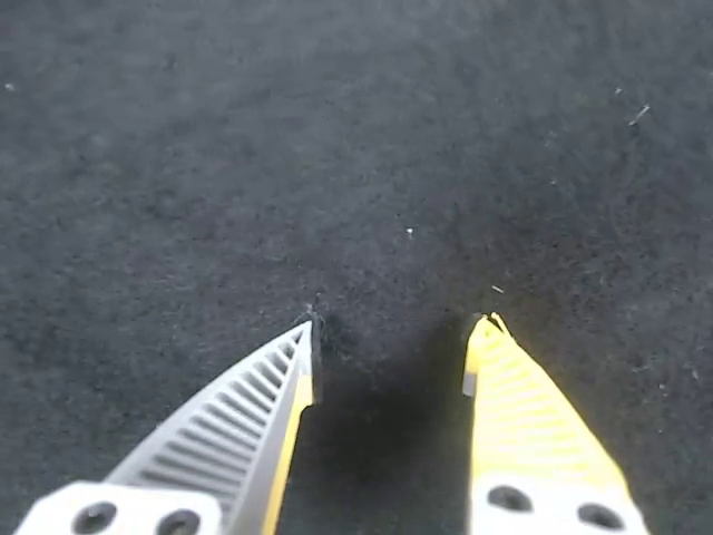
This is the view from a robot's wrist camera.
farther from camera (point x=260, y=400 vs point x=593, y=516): point x=260, y=400
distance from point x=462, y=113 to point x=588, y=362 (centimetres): 7.3
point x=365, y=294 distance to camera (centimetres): 12.4
